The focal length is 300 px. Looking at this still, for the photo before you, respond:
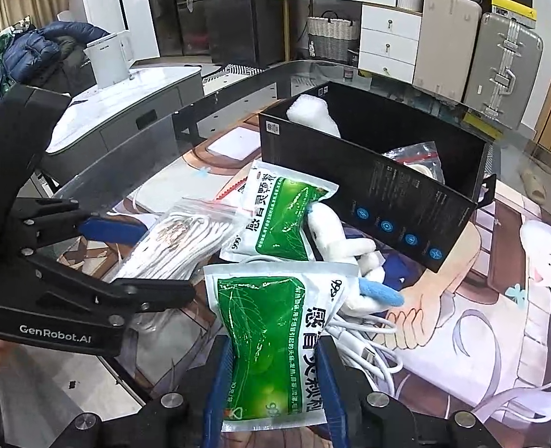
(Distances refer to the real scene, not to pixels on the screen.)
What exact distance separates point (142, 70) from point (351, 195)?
1243 mm

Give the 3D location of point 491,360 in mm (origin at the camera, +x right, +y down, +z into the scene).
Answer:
(154, 89, 151)

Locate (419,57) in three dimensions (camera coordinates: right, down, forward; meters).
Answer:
(0.775, -0.955, 1.312)

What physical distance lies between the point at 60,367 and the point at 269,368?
2.414 ft

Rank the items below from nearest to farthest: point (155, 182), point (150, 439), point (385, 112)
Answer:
point (150, 439) < point (385, 112) < point (155, 182)

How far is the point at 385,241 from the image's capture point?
0.22m

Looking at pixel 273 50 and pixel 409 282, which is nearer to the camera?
pixel 409 282

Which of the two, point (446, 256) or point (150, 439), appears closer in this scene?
point (150, 439)

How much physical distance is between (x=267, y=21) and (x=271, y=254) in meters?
2.13

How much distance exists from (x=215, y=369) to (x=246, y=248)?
118 millimetres

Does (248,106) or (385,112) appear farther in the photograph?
(248,106)

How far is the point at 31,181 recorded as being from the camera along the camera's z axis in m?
0.51

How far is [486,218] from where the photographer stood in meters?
0.25

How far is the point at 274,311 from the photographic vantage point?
12.0cm

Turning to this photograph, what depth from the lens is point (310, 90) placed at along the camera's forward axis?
0.891 ft

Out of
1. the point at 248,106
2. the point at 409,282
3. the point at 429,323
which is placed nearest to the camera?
the point at 429,323

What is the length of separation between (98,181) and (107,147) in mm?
502

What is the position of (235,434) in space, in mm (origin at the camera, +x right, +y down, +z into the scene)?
(-23, 115, 132)

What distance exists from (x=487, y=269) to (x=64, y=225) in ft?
1.09

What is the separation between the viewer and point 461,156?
9.51 inches

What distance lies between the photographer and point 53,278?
4.25 inches

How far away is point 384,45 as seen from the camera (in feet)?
4.58

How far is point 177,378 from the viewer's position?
155 millimetres
